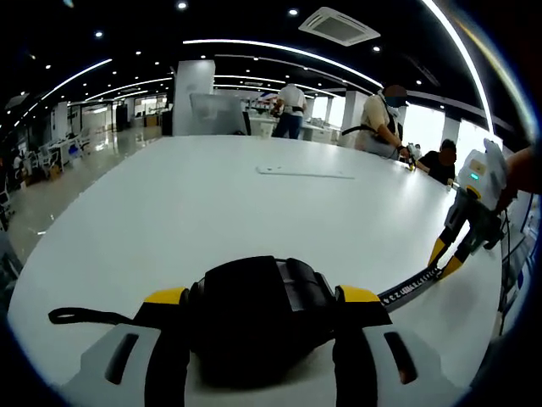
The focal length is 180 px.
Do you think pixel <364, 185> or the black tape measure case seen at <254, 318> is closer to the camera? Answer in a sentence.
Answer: Between pixel <364, 185> and the black tape measure case seen at <254, 318>, the one closer to the camera is the black tape measure case seen at <254, 318>.
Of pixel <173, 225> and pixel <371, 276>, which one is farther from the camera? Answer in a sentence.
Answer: Checking pixel <371, 276> against pixel <173, 225>, the farther from the camera turns out to be pixel <173, 225>.
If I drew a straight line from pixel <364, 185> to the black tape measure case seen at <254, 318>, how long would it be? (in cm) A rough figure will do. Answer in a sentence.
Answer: The segment joining pixel <364, 185> and the black tape measure case seen at <254, 318> has a length of 51 centimetres.
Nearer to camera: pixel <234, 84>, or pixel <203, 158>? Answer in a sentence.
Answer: In the comparison between pixel <234, 84> and pixel <203, 158>, the closer to the camera is pixel <203, 158>.
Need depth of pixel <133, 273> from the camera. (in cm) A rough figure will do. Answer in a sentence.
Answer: The depth at pixel <133, 273> is 16 centimetres.
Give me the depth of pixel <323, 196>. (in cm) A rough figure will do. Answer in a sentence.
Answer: Along the camera's viewing axis, pixel <323, 196> is 38 centimetres out.
